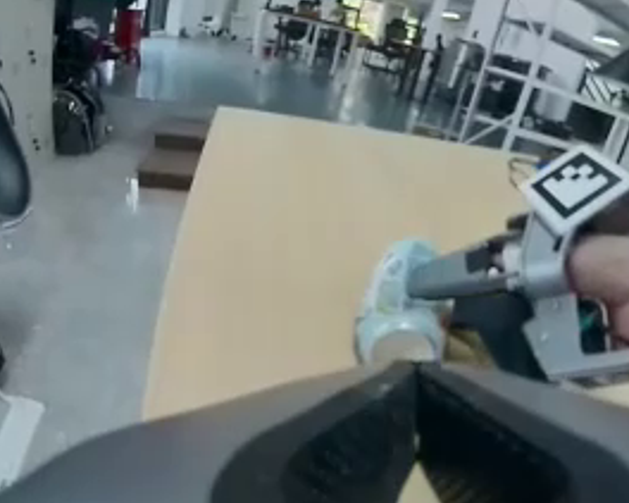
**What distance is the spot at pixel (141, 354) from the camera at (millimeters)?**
The spot at pixel (141, 354) sits about 1110 millimeters away.

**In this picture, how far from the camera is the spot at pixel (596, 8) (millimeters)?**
I'd estimate 1819 millimeters.

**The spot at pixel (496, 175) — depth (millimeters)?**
About 734 millimeters.

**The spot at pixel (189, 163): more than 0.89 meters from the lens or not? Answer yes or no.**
yes

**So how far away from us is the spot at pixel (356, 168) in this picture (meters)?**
Looks like 0.612 meters.

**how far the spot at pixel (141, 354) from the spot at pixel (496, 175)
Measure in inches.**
Just about 44.5 inches.

